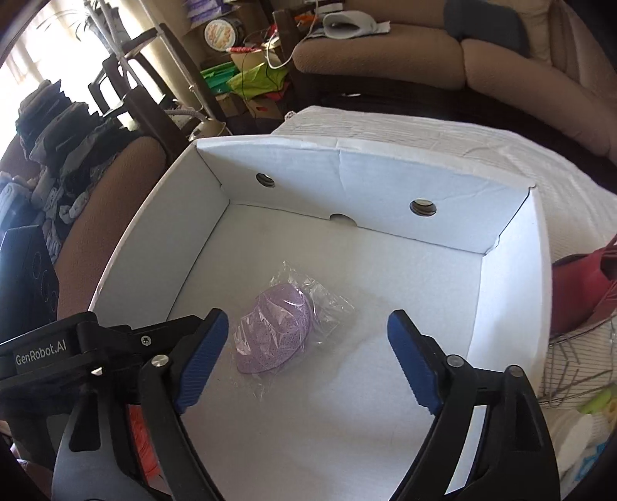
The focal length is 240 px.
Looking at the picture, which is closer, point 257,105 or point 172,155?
point 172,155

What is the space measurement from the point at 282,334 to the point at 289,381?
0.139 ft

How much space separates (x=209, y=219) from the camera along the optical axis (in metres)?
0.269

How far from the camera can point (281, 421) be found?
6.40 inches

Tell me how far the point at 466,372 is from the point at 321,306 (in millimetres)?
148

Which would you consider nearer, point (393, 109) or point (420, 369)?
point (420, 369)

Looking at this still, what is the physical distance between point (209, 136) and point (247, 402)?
3.329ft

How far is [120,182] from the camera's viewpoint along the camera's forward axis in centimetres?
51.7

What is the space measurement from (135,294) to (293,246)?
17.4 centimetres

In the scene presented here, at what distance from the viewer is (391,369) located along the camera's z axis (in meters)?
0.163

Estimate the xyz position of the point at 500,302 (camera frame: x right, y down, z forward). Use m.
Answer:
(0.134, 0.037, 0.121)

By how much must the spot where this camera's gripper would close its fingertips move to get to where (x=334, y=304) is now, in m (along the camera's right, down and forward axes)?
(0.022, 0.011, 0.072)

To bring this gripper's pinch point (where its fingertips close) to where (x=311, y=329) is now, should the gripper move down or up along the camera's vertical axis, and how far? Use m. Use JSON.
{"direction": "down", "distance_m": 0.031}

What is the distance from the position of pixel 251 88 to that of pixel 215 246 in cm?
104.4

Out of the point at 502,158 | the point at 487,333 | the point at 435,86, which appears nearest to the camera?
the point at 487,333

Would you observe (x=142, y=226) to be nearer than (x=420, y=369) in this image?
No

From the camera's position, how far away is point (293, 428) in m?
0.158

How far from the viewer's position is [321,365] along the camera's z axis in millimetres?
180

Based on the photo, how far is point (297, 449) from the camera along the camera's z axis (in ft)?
0.483

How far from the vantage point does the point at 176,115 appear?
2.599ft

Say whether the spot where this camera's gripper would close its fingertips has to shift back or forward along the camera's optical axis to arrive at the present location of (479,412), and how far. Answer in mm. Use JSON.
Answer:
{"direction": "back", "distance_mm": 39}

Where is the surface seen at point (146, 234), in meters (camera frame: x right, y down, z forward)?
(-0.157, -0.014, 0.197)

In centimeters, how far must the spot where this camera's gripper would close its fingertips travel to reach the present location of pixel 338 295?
7.9

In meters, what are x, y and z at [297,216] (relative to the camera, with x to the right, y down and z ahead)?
(-0.010, -0.035, 0.255)

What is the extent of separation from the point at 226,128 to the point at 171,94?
488 mm

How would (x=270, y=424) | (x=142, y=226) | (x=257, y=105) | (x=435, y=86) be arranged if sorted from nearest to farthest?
(x=270, y=424) < (x=142, y=226) < (x=435, y=86) < (x=257, y=105)

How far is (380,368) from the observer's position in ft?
0.544
